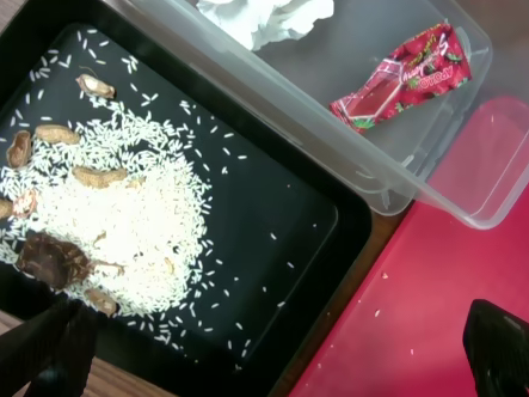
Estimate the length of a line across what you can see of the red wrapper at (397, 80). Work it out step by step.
True size ≈ 4.2 cm
Endpoints: (387, 59), (410, 106)
Size in the image = √((410 − 387)² + (106 − 59)²) = 52 px
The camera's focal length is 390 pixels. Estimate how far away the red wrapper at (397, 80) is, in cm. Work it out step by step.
Depth = focal length × true size ÷ size in the image = 390 × 4.2 ÷ 52 = 31.5 cm
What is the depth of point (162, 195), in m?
0.29
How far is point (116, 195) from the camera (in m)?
0.28
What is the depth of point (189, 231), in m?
0.29
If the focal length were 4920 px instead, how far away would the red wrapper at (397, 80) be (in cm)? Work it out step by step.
Depth = focal length × true size ÷ size in the image = 4920 × 4.2 ÷ 52 = 397.4 cm
